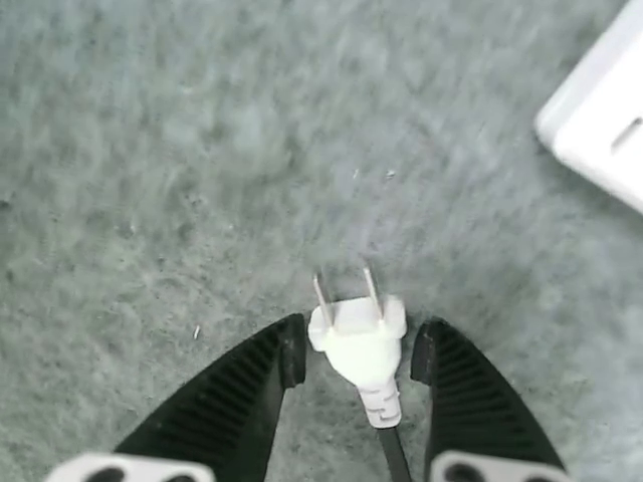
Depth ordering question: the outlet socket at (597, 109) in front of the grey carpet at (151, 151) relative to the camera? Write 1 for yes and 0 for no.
1
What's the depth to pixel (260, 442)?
9.6 cm
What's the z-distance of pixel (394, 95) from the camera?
10.2 cm
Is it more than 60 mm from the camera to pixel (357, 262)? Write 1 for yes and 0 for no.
1
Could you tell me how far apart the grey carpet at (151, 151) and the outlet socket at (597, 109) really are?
9.9 cm
